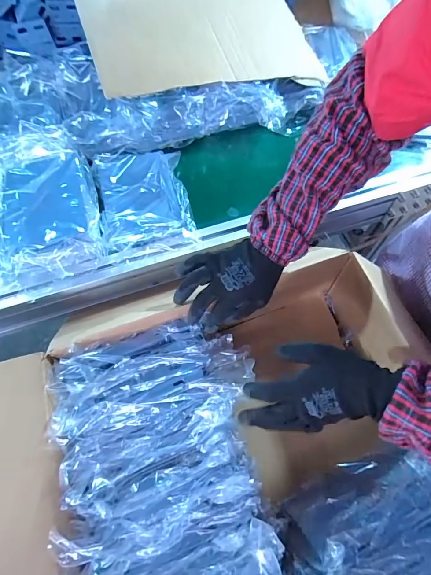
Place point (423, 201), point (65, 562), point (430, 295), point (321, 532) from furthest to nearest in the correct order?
1. point (423, 201)
2. point (430, 295)
3. point (321, 532)
4. point (65, 562)

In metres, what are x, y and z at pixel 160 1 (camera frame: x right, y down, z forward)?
(-0.114, -0.588, 0.683)

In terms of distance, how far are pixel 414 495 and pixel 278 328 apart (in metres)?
0.294

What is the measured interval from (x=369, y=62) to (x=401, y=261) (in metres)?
0.346

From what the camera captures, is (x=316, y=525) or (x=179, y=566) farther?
(x=316, y=525)

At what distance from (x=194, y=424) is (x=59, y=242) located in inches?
12.80

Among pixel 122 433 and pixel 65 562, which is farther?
pixel 122 433

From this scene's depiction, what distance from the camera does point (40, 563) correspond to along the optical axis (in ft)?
1.231

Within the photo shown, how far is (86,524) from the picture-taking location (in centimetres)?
35.5

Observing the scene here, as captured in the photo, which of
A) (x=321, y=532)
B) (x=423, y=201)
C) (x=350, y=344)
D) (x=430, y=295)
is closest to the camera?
(x=321, y=532)

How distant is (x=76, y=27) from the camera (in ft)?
2.428

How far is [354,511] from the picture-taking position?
39.1cm

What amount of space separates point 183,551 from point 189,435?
116mm

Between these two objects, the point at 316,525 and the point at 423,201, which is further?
the point at 423,201

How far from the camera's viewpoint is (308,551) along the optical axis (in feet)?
1.229

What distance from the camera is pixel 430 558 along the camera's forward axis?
0.338m

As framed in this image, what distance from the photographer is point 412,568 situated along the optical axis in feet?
1.102

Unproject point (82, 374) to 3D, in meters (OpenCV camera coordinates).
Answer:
(-0.173, 0.113, 0.421)

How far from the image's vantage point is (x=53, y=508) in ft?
1.364

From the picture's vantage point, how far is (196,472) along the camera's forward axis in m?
0.382

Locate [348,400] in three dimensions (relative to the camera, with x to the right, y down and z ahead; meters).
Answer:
(0.138, 0.118, 0.338)

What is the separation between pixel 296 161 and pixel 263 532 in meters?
0.417

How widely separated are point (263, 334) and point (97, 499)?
344 millimetres
